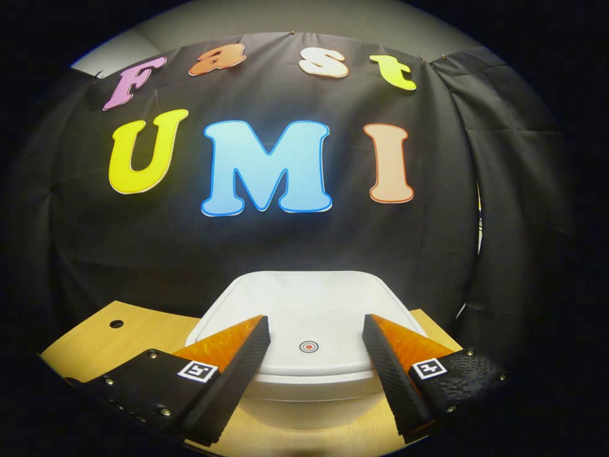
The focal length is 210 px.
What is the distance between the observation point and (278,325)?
16.3 cm

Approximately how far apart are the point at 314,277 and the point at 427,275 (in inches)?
20.95

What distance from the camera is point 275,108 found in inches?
19.42

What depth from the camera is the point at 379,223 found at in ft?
1.853

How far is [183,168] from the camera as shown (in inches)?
18.46

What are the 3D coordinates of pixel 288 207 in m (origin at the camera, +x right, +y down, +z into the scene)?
(-0.041, -0.063, 0.522)

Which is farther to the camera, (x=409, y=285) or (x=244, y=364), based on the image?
(x=409, y=285)

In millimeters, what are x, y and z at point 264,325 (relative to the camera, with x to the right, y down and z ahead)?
(-32, 86, 138)

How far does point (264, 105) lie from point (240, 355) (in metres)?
0.642

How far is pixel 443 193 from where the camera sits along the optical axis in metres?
0.563

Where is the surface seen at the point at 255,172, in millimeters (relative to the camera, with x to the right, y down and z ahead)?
(-130, -167, 499)

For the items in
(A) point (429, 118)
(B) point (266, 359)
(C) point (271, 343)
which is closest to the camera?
(B) point (266, 359)

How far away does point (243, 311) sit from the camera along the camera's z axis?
18.4 cm

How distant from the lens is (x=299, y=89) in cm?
49.6

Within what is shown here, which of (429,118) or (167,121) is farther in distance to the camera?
(429,118)

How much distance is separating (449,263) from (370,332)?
662 mm

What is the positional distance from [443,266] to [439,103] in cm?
75.1

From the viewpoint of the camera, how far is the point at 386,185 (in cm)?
55.3

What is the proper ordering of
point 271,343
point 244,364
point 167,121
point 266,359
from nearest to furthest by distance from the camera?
point 244,364 < point 266,359 < point 271,343 < point 167,121

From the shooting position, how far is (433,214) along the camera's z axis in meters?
0.573

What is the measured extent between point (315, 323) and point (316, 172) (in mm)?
447

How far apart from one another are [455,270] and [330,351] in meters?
0.714

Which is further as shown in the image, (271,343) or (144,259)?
(144,259)
